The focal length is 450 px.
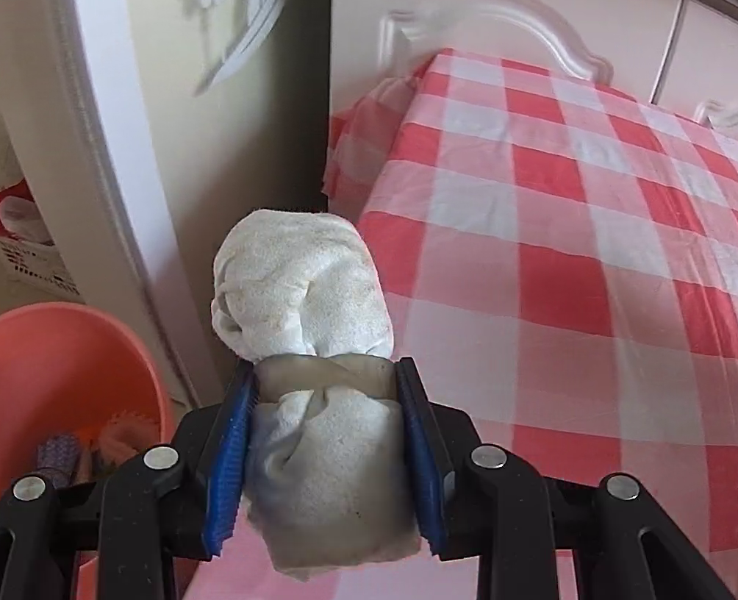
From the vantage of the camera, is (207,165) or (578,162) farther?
(207,165)

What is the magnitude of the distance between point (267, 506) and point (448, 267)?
0.171 meters

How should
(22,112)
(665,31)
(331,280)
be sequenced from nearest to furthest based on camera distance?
(331,280), (22,112), (665,31)

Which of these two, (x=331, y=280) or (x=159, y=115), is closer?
(x=331, y=280)

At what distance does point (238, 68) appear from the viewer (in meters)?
0.461

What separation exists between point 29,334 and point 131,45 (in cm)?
23.4

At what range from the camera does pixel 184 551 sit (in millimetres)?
63

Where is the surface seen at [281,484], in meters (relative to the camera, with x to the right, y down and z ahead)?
(-0.018, 0.040, 0.090)

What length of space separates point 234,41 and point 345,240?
438 millimetres

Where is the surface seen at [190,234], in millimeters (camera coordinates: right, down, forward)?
(-207, -75, 495)

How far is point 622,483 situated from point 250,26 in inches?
20.99

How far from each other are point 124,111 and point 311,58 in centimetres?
45.1

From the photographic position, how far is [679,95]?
0.404 metres

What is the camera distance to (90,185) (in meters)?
0.311

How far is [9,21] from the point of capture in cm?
22.9

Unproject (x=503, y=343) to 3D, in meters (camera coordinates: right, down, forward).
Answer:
(0.064, 0.021, 0.209)

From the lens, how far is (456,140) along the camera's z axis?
0.318 m

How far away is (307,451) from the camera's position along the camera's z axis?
9.2 centimetres

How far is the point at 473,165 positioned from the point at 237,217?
0.394 m

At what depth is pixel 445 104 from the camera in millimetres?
355

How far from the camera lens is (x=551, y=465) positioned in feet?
0.561

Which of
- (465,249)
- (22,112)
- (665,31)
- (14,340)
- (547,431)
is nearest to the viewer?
(547,431)

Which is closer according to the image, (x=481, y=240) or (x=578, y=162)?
(x=481, y=240)
